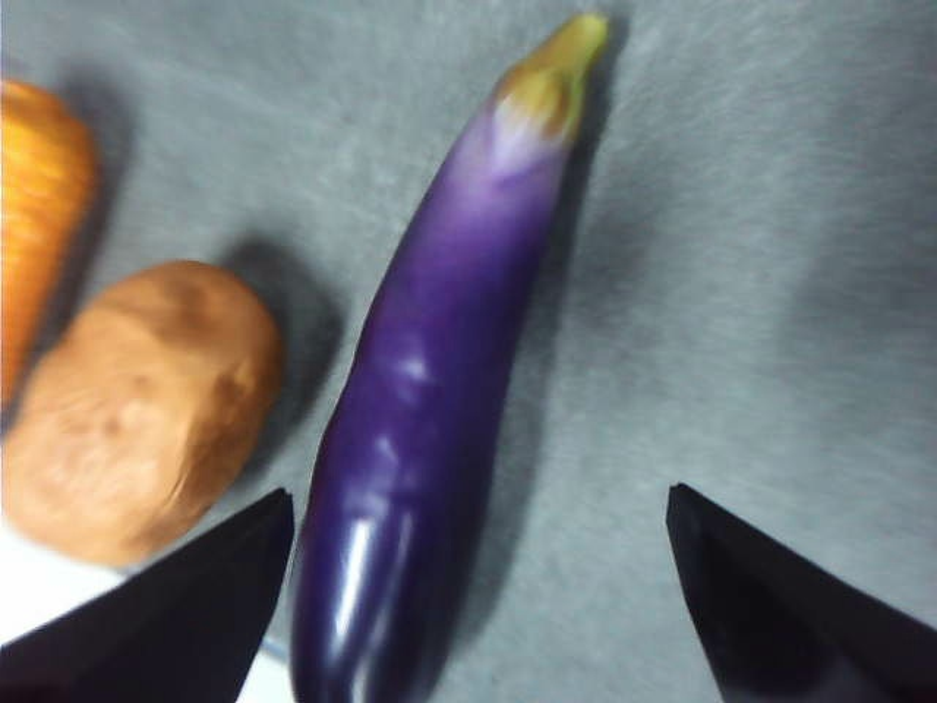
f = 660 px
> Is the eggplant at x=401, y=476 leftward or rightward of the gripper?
left
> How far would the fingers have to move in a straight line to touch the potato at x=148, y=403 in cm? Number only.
9.5
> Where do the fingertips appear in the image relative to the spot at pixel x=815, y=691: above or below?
above
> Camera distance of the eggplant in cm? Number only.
14.5
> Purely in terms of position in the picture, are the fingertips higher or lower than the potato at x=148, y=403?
lower
